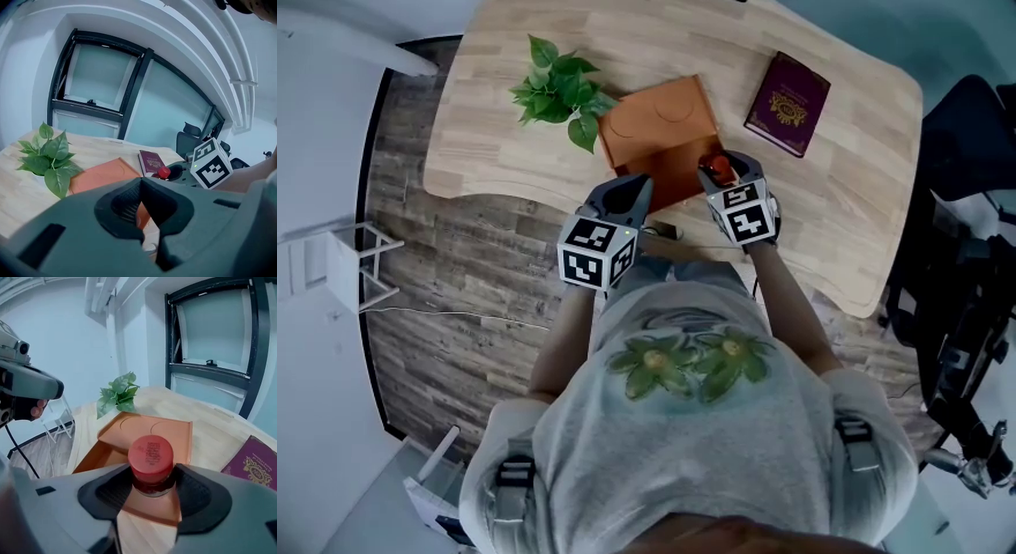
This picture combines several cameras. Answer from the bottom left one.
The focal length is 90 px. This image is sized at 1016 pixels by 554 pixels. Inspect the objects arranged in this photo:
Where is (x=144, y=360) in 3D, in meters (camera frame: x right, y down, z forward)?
(0.059, -0.620, 0.976)

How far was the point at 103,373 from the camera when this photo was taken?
1725mm

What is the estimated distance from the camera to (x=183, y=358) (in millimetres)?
1005

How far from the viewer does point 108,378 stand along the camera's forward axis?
180.7 centimetres

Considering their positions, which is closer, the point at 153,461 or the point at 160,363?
the point at 153,461

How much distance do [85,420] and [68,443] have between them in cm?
146.9

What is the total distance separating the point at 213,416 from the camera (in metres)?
0.374

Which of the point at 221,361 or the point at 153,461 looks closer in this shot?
the point at 153,461

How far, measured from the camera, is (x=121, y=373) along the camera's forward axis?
1.536 m

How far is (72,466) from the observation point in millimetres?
261

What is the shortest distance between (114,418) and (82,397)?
5.926 feet

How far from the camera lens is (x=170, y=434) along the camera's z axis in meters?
0.233

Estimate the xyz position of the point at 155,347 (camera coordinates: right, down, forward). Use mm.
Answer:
(158, -741, 894)

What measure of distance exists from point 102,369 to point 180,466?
1.991 meters

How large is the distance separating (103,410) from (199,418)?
0.394m

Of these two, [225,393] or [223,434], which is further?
[225,393]

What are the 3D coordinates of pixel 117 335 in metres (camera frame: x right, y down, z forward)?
(-0.376, -1.234, 1.234)

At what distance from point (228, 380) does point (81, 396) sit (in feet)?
7.161

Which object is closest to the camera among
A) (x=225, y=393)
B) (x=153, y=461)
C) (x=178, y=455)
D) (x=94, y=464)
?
(x=153, y=461)

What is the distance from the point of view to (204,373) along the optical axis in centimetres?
68.5

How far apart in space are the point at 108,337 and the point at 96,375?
0.720 meters

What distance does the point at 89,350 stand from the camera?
1.446 metres

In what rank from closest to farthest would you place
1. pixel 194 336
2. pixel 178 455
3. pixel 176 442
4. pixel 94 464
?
pixel 178 455
pixel 176 442
pixel 94 464
pixel 194 336
